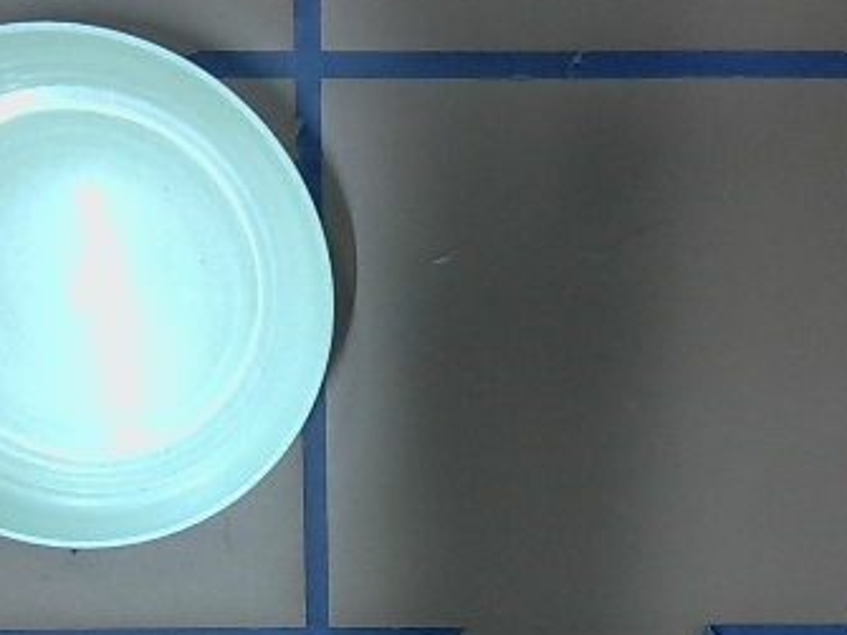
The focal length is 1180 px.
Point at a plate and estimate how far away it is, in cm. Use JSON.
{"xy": [64, 274], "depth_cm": 45.5}
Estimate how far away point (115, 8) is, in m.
0.432
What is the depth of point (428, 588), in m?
0.502
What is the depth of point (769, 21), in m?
0.437
